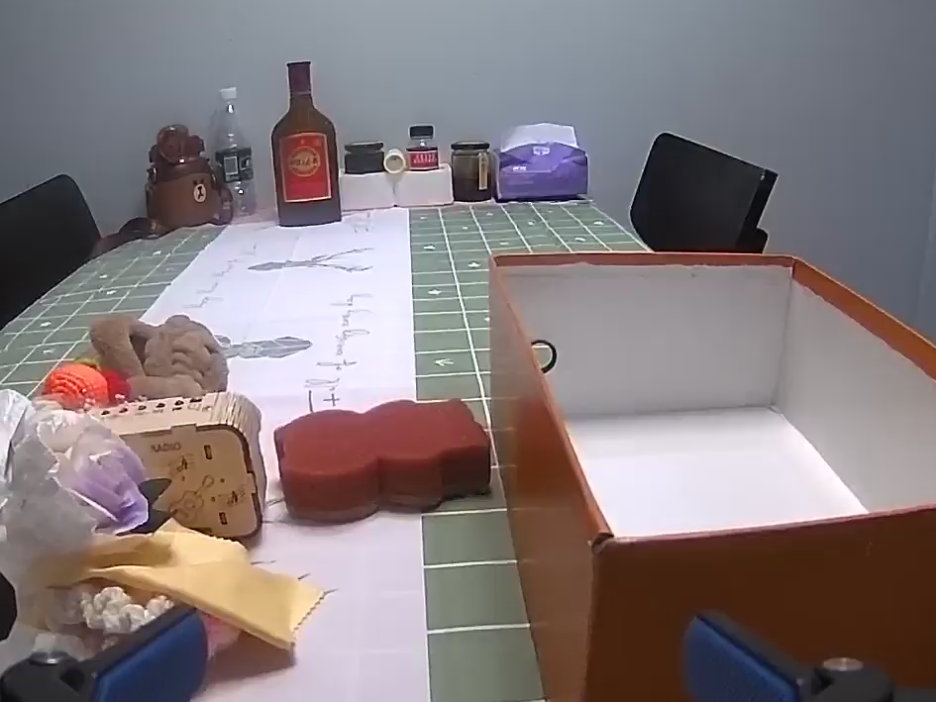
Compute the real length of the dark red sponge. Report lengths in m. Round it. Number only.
0.12
